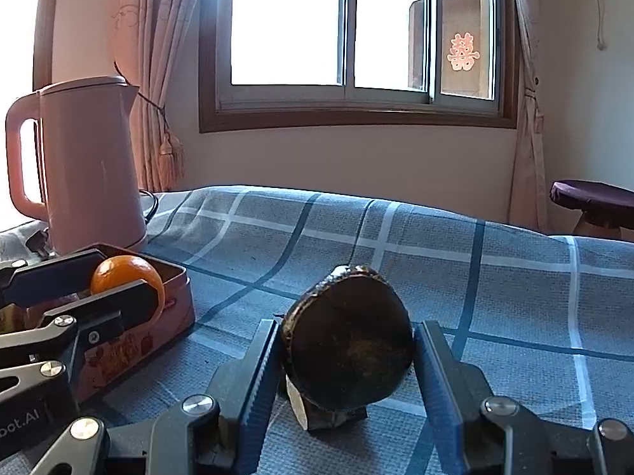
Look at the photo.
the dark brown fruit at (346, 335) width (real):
41 mm.
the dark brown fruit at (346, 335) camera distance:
109 mm.
